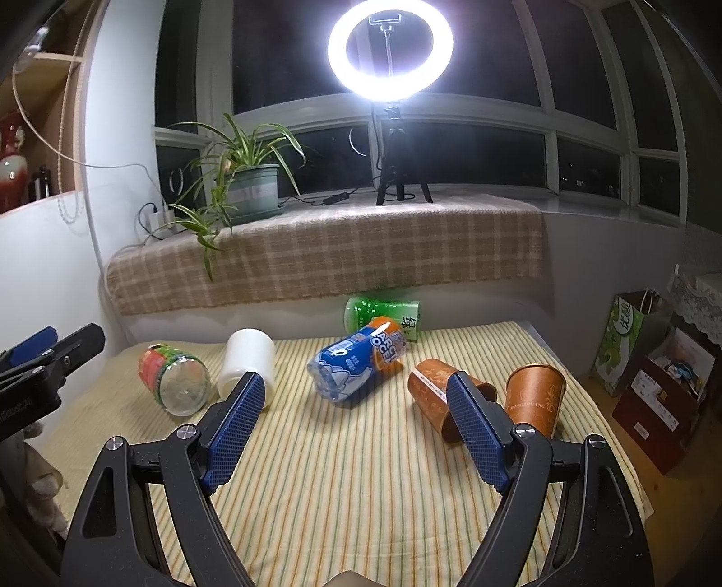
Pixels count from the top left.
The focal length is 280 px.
**Need the farther of the point at 253,95 and the point at 534,420 from the camera.**
The point at 253,95

**Need the farther of the point at 493,181 and the point at 501,238 from the camera.**
The point at 493,181

**Need the farther of the point at 348,302 and the point at 547,151 from the camera.**
The point at 547,151

**Distance of the point at 385,218 from the lens? [meters]**
0.415 m

**Measure the point at 348,302 to the point at 253,95, straight line. [meters]**
1.121 m

**need distance the point at 534,420 to the point at 547,151
[meters]**
1.398 m

